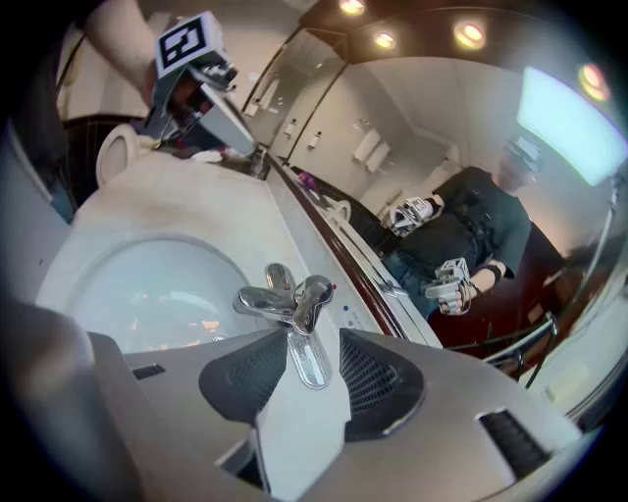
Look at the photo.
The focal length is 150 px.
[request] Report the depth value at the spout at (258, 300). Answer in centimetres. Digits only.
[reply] 17
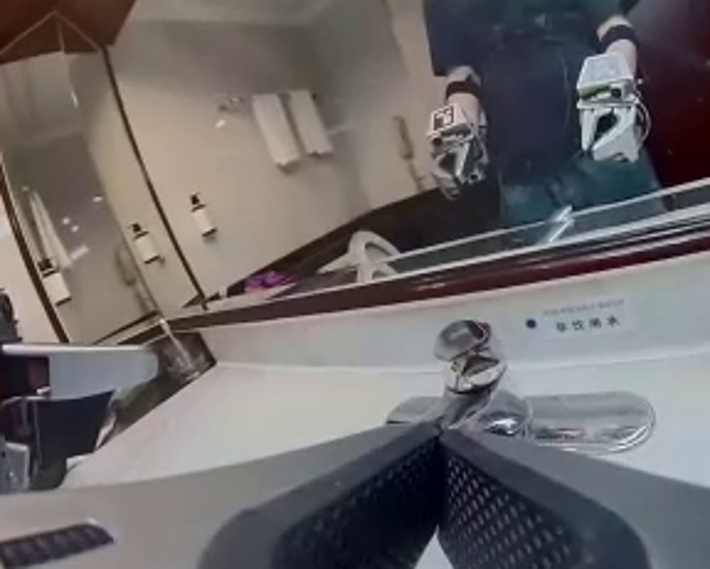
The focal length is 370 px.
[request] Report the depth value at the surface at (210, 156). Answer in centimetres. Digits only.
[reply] 160
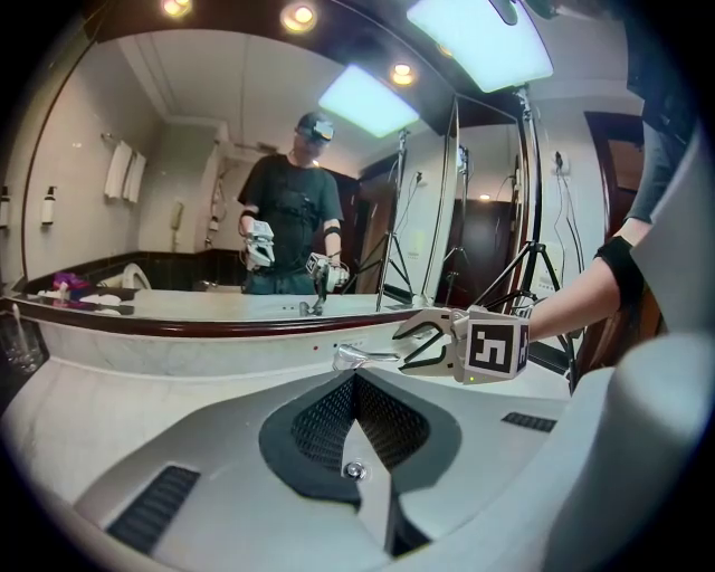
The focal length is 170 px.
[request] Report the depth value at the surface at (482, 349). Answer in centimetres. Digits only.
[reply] 16
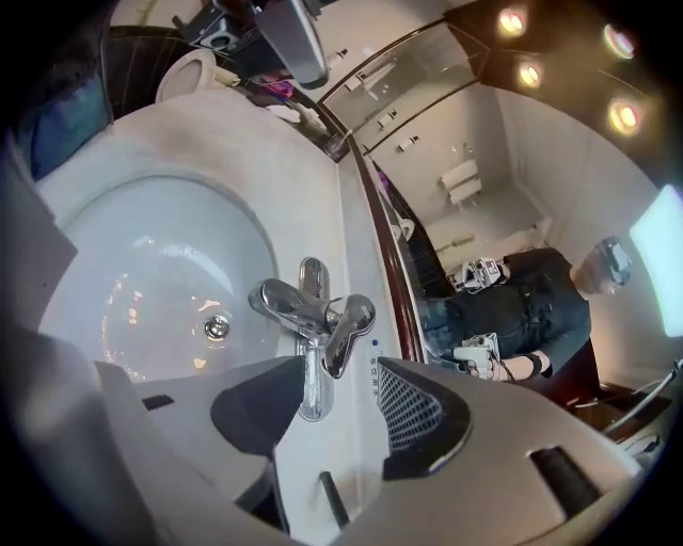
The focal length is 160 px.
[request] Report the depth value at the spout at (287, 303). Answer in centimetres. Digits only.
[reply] 14
